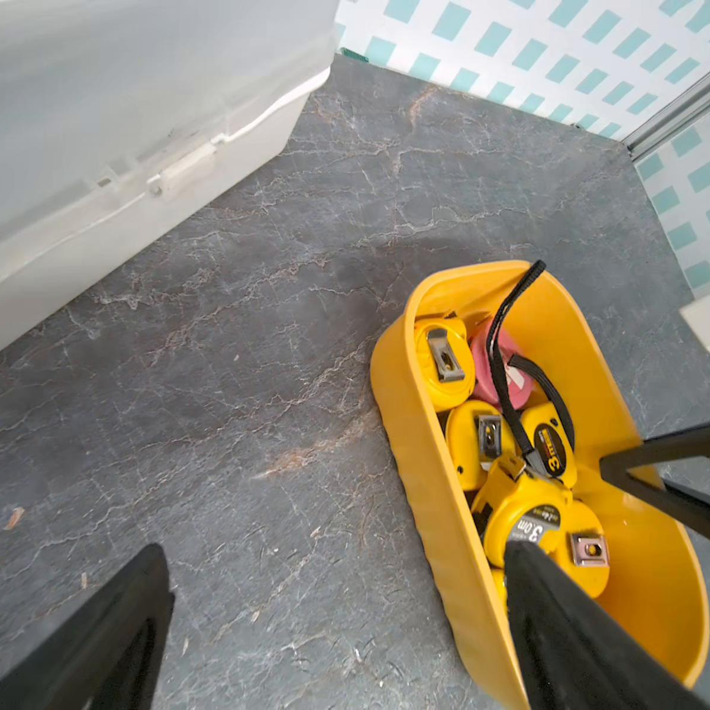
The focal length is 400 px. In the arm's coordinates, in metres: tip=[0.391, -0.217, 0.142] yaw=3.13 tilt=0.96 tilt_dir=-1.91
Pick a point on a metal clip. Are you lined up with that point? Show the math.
Metal clip: at (451, 373)
Where the gripper would land, going straight down: (228, 551)
Error right in the image ≈ 0.128 m
Error up in the image ≈ 0.097 m
Image right, in the arm's axes = (cos(yaw), sin(yaw)) = (cos(3.13), sin(3.13)) = (-1.000, 0.012)
Image up, in the arm's axes = (-sin(yaw), cos(yaw)) = (-0.012, -1.000)
Move = error right * image right + error up * image up = 0.128 * (-1.000, 0.012) + 0.097 * (-0.012, -1.000) = (-0.129, -0.095) m
New position = tip + move = (0.391, -0.217) + (-0.129, -0.095) = (0.262, -0.312) m
Length of the move = sqrt((-0.129)^2 + (-0.095)^2) = 0.160 m
Lined up (within 0.02 m)? 0.160 >= 0.02, so no
